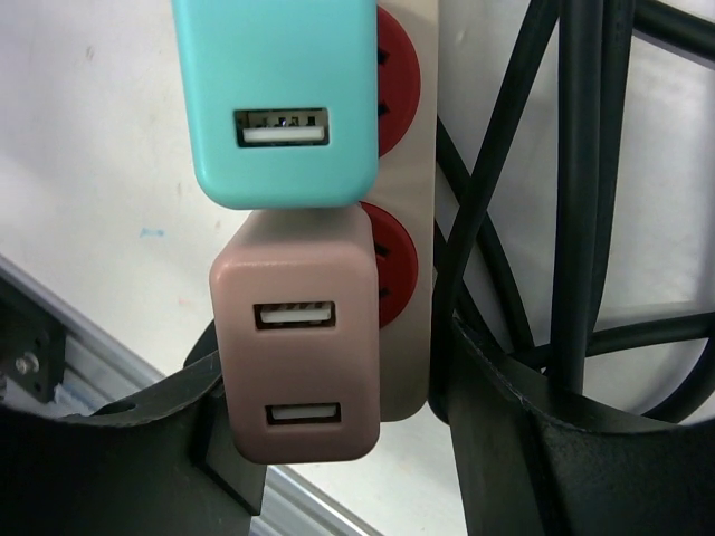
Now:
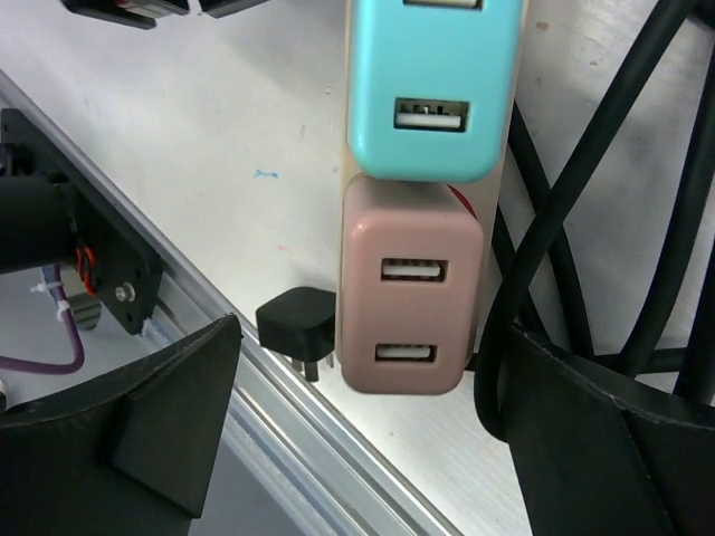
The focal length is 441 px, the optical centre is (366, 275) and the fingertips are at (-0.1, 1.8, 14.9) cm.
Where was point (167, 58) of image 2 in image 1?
[27, 122]
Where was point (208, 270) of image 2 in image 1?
[112, 330]
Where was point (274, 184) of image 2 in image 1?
[161, 242]
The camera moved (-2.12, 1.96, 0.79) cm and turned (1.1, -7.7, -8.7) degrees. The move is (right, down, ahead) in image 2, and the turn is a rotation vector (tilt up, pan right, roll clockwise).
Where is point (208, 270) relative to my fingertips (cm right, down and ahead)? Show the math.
In image 1: (112, 330)
Lens distortion: small
Corrected for the turn = (112, 330) rotated by (-1.1, 7.7, 8.7) degrees = (180, 302)
Shift in y = 302 − 270 = 32 px
Pixels from centre = 302 − 275 = 27 px
Depth = (focal length × move down − pixels from centre × move ahead) ÷ shift = (441 × 1.96 − 27 × 0.79) ÷ 32 = (864.36 − 21.33) ÷ 32 = 843.03 ÷ 32 = 26.3 cm
Right of the camera = (x − centre x) × depth ÷ focal length = (208 − 366) × 26.3 ÷ 441 = -9.4 cm
Down from the camera = (y − centre y) × depth ÷ focal length = (270 − 275) × 26.3 ÷ 441 = -0.3 cm
Offset = (right, down, depth) − fingertips = (-9.4, -0.3, 26.3) − (-0.1, 1.8, 14.9) = (-9.3, -2.1, 11.4) cm
Would the fingertips close on that exact spot? no
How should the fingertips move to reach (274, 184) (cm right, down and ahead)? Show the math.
In image 1: (161, 242)
Lens distortion: small
Corrected for the turn = (161, 242) rotated by (-1.1, 7.7, 8.7) degrees = (236, 227)
Shift in y = 227 − 184 = 43 px
Pixels from centre = 227 − 275 = -48 px
Depth = (focal length × move down − pixels from centre × move ahead) ÷ shift = (441 × 1.96 − (-48) × 0.79) ÷ 43 = (864.36 − (-37.92)) ÷ 43 = 902.28 ÷ 43 = 21.0 cm
Right of the camera = (x − centre x) × depth ÷ focal length = (274 − 366) × 21.0 ÷ 441 = -4.4 cm
Down from the camera = (y − centre y) × depth ÷ focal length = (184 − 275) × 21.0 ÷ 441 = -4.3 cm
Offset = (right, down, depth) − fingertips = (-4.4, -4.3, 21.0) − (-0.1, 1.8, 14.9) = (-4.3, -6.1, 6.1) cm
Would the fingertips close on that exact spot? no
